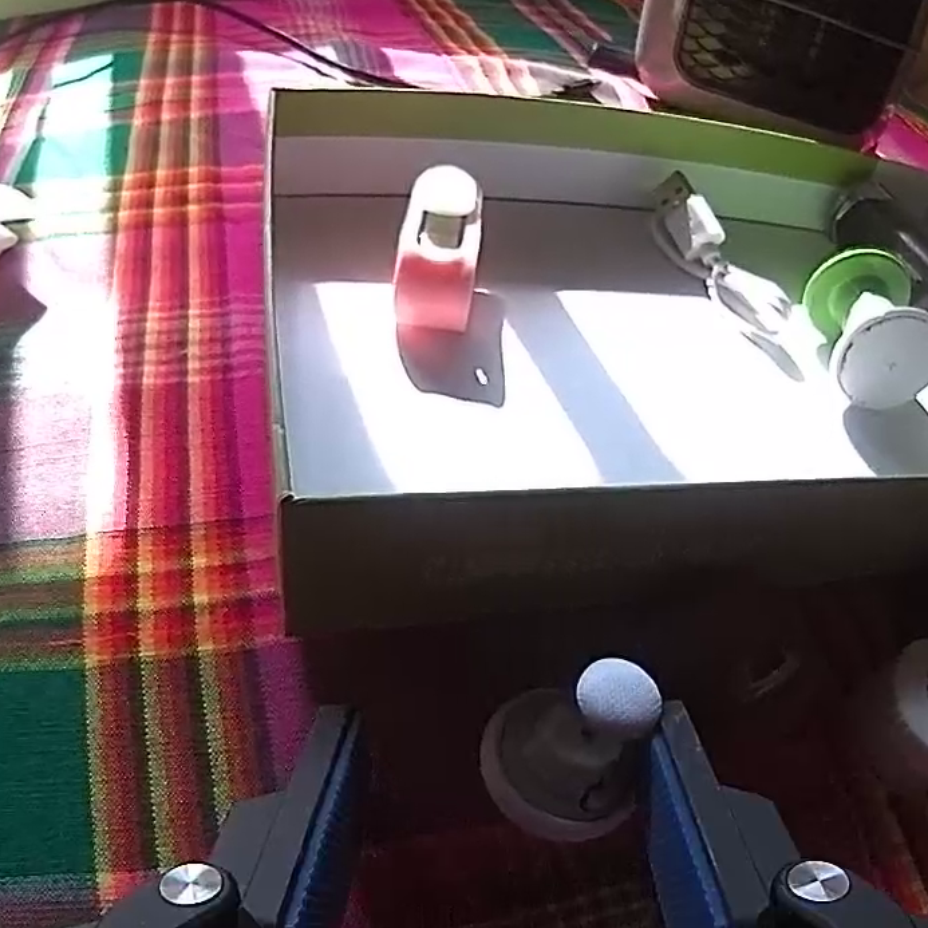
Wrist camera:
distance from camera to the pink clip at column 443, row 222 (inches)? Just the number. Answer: 7.5
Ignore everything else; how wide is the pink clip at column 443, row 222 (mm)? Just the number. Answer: 18
